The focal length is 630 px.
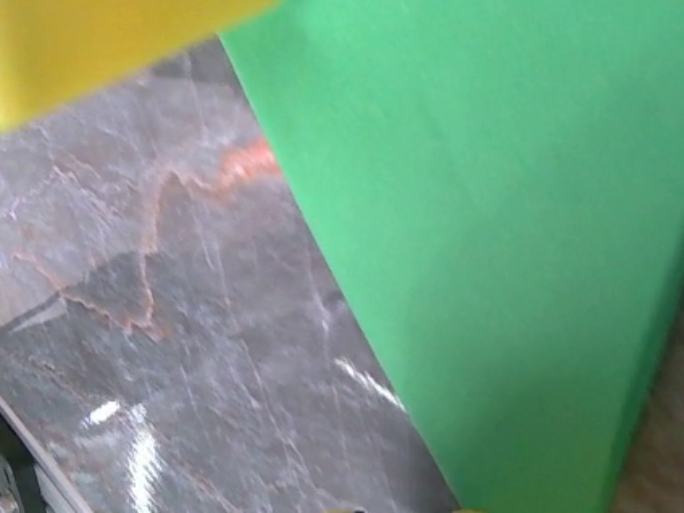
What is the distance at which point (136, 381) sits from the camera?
169mm

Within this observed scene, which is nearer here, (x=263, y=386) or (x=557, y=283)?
(x=557, y=283)

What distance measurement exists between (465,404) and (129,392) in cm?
12.2

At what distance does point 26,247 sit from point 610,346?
0.19 meters

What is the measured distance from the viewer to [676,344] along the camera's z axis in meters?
0.06

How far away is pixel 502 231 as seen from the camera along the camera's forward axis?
0.222ft

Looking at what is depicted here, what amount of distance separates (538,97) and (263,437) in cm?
9.0

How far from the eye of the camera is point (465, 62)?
0.213 ft

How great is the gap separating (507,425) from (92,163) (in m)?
0.11

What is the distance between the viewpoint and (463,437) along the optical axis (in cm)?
8.2

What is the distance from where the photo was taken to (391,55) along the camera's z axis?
0.07 m

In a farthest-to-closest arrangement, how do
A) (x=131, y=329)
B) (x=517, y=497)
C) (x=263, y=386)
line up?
(x=131, y=329) > (x=263, y=386) > (x=517, y=497)

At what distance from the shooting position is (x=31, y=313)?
223 millimetres

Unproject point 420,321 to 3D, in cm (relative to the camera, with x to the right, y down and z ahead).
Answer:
(1.0, 0.9, 8.2)

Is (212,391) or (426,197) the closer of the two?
(426,197)

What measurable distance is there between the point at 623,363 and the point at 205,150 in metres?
0.08

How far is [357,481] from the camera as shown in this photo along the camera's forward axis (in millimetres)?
105

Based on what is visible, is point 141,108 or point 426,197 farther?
point 141,108

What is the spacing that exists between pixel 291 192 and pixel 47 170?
99mm

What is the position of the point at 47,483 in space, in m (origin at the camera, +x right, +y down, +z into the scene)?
(-0.138, 0.107, 0.303)

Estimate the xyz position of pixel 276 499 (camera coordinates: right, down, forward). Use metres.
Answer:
(-0.014, 0.051, 0.130)

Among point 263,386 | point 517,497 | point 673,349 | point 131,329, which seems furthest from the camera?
point 131,329

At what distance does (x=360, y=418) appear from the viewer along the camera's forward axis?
0.326 ft
